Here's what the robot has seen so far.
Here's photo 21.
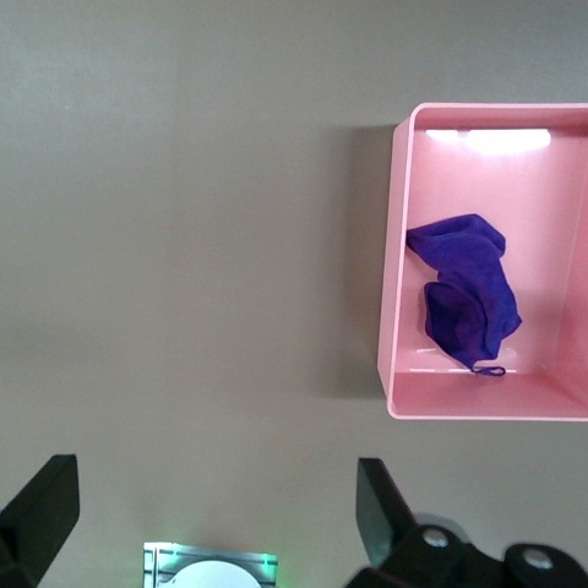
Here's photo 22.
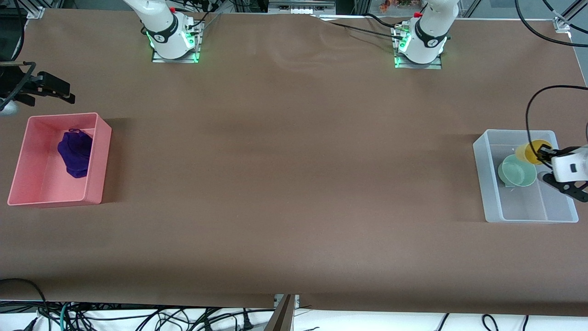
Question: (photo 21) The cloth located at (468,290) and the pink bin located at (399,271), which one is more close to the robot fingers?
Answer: pink bin

